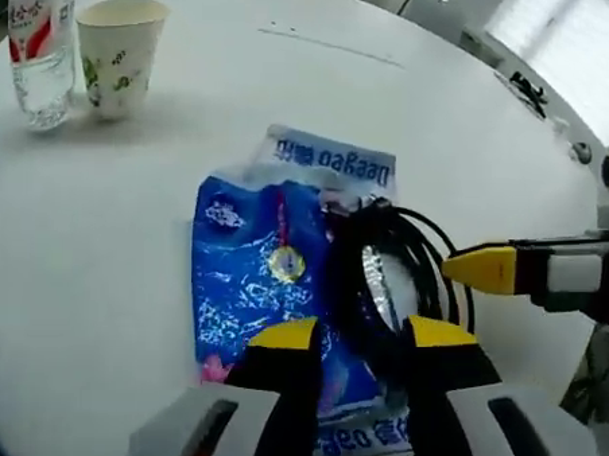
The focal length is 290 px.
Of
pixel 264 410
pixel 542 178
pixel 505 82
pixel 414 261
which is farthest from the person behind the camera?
pixel 505 82

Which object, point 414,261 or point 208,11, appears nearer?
point 414,261

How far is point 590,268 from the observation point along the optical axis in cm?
8.7

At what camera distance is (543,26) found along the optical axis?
1.341m

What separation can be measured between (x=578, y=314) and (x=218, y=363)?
42.0cm

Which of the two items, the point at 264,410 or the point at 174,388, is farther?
the point at 174,388

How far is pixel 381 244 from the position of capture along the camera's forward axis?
0.186 meters

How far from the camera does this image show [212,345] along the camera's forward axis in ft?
0.383

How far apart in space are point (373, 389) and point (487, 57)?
2.692m

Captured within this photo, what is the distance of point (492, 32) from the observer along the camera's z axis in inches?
72.08

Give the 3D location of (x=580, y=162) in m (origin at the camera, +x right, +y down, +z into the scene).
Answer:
(1.371, -0.296, 0.904)

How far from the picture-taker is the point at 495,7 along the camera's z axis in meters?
1.695

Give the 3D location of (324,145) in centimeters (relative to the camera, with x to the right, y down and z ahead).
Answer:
(1.3, -5.9, 19.9)

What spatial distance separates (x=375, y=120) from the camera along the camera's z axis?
297 millimetres

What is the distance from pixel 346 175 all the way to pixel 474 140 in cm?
31.3

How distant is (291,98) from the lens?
0.265 m

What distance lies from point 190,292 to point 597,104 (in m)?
2.689

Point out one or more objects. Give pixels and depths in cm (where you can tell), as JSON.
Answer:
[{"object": "white table", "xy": [123, 209], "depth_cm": 15.1}, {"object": "clear water bottle", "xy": [41, 35]}, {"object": "coiled black cable", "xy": [388, 277]}, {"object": "paper cup", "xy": [116, 54]}, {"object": "blue snack packet", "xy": [247, 277], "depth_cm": 13.9}]
